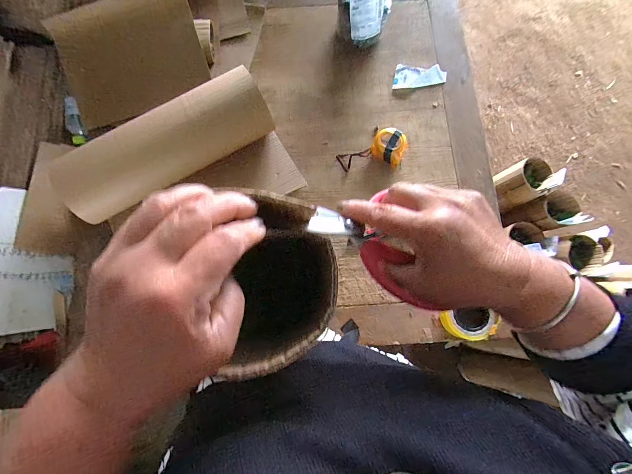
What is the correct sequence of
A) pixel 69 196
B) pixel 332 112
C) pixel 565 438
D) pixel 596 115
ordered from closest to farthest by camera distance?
pixel 565 438, pixel 69 196, pixel 332 112, pixel 596 115

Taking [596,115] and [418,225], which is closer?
[418,225]

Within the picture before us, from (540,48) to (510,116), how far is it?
34.8 cm

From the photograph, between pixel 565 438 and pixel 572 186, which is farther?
pixel 572 186

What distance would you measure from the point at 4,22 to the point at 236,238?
3.025ft

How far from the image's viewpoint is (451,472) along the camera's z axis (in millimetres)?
175

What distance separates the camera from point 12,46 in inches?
26.95

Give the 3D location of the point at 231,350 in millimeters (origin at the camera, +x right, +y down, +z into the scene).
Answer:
(-52, 70, 190)

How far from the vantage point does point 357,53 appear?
2.616ft

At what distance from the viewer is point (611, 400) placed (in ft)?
0.79

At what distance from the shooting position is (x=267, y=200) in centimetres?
22.0

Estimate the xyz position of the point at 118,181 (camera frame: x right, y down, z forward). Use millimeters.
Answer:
(-417, -118, 651)

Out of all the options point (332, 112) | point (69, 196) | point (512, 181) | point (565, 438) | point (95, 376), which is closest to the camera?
point (95, 376)

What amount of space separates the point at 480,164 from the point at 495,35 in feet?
3.72

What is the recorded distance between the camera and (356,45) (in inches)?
31.16

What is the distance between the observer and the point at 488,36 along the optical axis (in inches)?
56.86

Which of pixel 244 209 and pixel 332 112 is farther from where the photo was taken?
pixel 332 112

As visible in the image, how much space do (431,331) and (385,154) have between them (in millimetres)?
410

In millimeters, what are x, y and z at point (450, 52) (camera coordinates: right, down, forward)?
(346, -475, 792)

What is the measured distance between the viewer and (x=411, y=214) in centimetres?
23.8

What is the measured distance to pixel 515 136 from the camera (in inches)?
57.03

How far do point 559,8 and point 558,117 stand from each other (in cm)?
51.4

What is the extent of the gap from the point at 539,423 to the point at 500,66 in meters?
1.72
